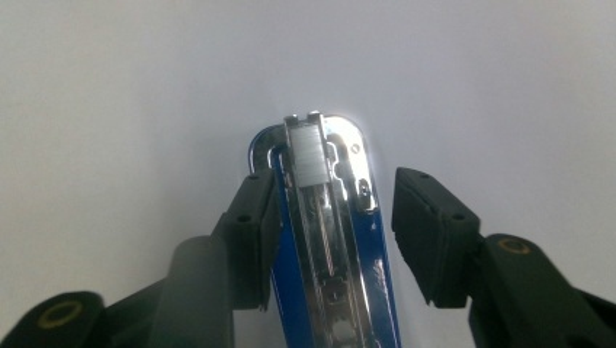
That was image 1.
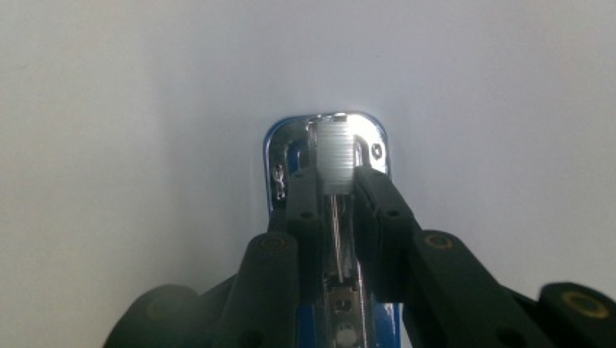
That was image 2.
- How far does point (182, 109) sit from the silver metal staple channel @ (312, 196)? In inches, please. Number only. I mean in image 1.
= 3.5
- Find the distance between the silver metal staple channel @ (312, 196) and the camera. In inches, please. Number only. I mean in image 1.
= 4.9
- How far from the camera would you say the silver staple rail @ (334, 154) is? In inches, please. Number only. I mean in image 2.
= 3.9
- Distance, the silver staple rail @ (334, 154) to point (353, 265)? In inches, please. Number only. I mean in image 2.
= 1.4
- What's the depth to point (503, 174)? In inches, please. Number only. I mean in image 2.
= 6.0
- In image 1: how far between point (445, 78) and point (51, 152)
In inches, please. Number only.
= 8.2
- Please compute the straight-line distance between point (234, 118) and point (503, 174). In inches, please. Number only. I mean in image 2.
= 5.2
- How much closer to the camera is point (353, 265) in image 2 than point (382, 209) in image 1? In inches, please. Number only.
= 2.2
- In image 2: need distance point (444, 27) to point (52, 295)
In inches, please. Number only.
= 9.1
